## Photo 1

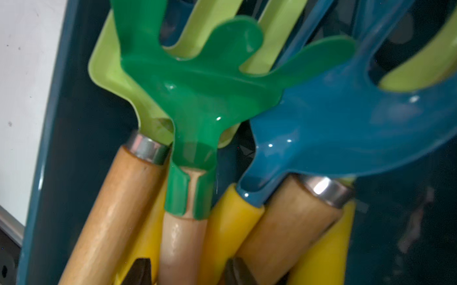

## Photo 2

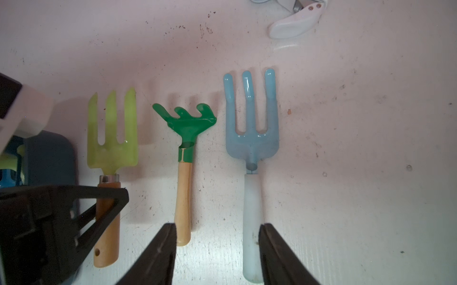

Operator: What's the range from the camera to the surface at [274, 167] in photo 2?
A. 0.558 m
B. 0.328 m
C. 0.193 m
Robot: C.
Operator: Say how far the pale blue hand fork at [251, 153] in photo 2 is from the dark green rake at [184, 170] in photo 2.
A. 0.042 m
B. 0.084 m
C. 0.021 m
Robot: B.
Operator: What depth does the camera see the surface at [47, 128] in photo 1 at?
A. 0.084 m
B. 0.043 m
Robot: A.
